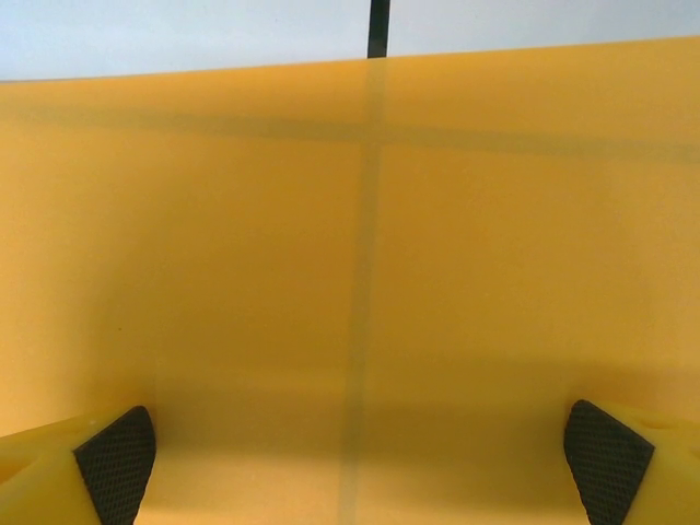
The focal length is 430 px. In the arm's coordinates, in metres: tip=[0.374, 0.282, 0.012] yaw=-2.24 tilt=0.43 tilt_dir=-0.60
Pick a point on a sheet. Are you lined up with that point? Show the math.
Sheet: pixel (361, 275)
Where the gripper would land: (359, 423)
Error right in the picture ~ 0.001 m
Error up in the picture ~ 0.033 m
Picture right, in the arm's axes = (cos(yaw), sin(yaw)) = (cos(-2.24), sin(-2.24)) = (-0.620, -0.784)
Picture up, in the arm's axes = (-sin(yaw), cos(yaw)) = (0.784, -0.620)
Move = error right * picture right + error up * picture up = 0.001 * (-0.620, -0.784) + 0.033 * (0.784, -0.620) = (0.025, -0.021) m
Target = tip + move = (0.374, 0.282) + (0.025, -0.021) = (0.399, 0.261) m
Distance to move = sqrt(0.025**2 + (-0.021)**2) = 0.033 m
Lined up (within 0.02 m)? 0.033 >= 0.02, so no
